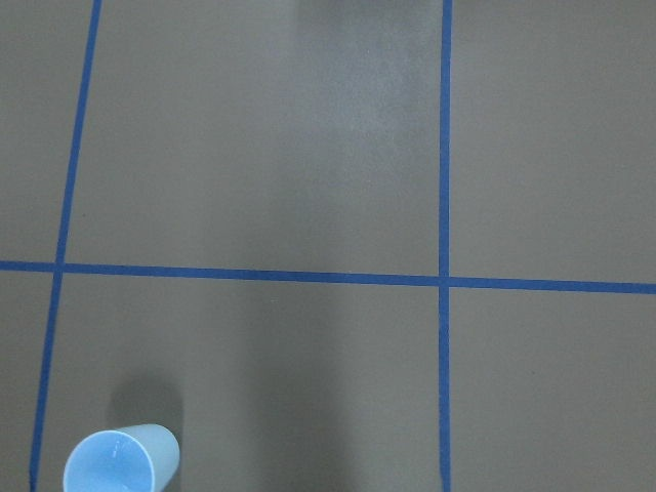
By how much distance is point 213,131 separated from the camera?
0.510m

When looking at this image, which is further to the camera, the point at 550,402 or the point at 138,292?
the point at 138,292

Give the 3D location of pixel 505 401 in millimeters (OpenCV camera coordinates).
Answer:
(168, 149, 447)

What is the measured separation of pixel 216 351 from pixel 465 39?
41.7cm

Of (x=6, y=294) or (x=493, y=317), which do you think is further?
(x=6, y=294)

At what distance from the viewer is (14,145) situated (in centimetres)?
52.6

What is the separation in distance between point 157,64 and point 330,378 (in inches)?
15.38

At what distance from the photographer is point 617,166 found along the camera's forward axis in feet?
1.550

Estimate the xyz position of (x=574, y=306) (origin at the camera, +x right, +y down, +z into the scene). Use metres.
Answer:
(0.237, 0.061, 0.455)

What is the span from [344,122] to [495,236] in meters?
0.194

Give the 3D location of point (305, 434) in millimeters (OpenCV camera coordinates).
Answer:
(-22, 183, 455)

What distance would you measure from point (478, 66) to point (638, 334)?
0.310 m

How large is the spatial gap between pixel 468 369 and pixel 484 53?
1.073 feet

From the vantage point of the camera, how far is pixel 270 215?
0.491 m

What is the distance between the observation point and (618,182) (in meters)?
0.470

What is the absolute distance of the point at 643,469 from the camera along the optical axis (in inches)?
16.87

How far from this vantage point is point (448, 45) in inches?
19.88

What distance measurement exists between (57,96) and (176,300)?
0.274 metres

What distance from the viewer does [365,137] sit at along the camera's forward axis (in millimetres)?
496

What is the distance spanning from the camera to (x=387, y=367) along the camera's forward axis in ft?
1.507
